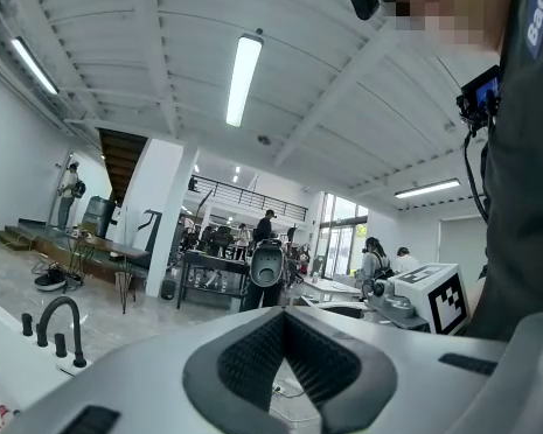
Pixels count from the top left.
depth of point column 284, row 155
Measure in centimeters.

299.4 cm

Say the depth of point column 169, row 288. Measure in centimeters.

258.5 cm

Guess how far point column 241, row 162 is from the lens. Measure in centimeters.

324.5 cm

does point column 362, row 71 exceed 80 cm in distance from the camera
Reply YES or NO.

YES

